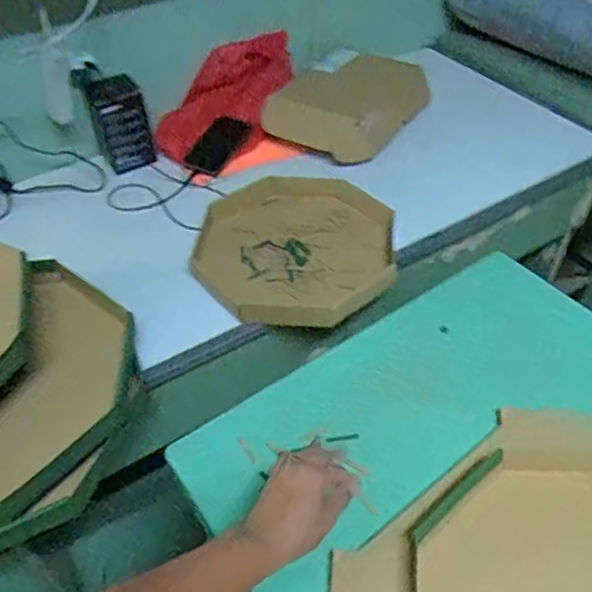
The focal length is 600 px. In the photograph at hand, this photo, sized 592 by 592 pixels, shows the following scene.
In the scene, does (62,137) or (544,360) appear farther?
(62,137)

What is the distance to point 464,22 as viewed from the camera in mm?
1410

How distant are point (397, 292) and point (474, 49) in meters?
0.802

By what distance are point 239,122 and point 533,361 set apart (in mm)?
673

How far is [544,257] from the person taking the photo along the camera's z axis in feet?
4.139

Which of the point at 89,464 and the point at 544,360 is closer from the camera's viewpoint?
the point at 89,464

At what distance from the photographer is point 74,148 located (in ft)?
3.645

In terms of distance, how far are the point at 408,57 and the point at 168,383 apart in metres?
1.026

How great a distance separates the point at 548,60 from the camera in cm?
138.8

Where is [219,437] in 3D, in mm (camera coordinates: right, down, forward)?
(-92, 170, 724)

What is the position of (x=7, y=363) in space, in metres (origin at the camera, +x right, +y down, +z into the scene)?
(-0.293, 0.069, 0.612)

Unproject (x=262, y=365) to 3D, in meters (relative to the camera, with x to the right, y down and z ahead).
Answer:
(-0.048, 0.100, 0.863)

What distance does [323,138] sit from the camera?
1.185m

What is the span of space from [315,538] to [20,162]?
2.726 feet

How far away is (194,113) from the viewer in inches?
42.71

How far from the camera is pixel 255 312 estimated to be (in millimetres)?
821

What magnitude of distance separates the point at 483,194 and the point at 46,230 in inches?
34.96

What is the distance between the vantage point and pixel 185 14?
111.8cm

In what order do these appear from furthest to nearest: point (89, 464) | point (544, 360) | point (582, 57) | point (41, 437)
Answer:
1. point (582, 57)
2. point (41, 437)
3. point (544, 360)
4. point (89, 464)

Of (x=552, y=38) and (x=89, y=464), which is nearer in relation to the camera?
(x=89, y=464)

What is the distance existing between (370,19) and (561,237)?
642 mm

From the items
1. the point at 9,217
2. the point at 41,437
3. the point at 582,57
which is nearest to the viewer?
the point at 41,437

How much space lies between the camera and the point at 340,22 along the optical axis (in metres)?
1.331
